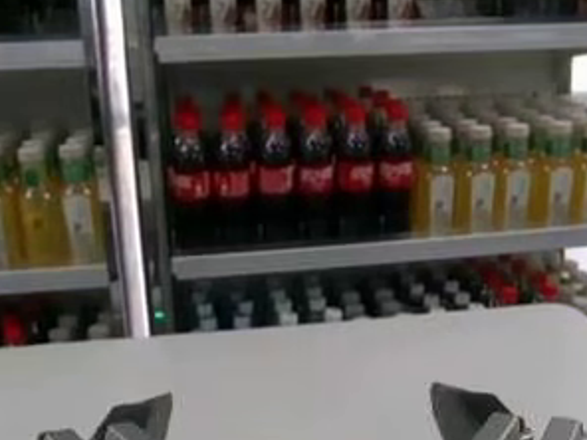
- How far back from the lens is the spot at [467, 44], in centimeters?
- approximately 111.1 cm
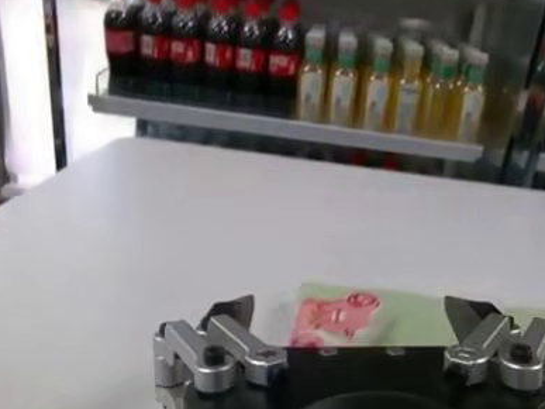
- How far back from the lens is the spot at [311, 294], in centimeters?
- approximately 32.5 cm
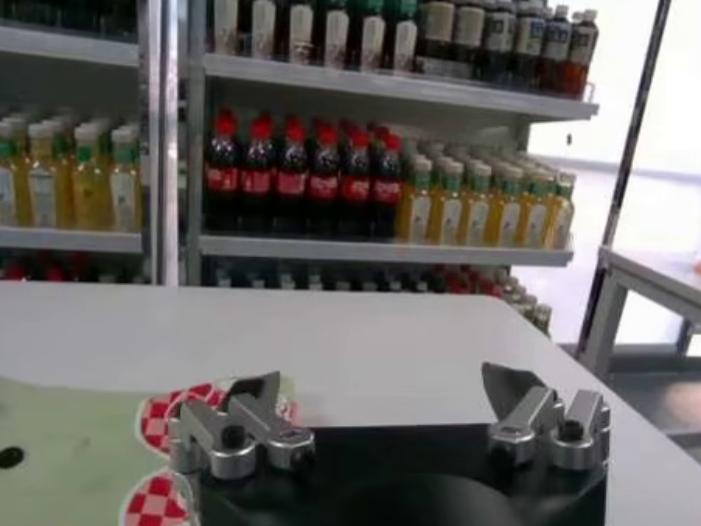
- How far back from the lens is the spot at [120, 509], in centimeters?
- approximately 26.8 cm
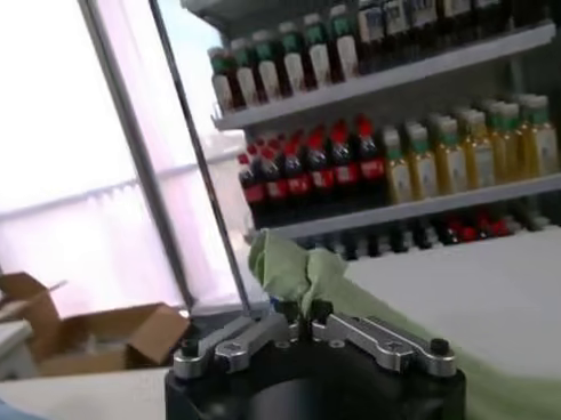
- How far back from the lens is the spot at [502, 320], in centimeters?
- approximately 40.9 cm
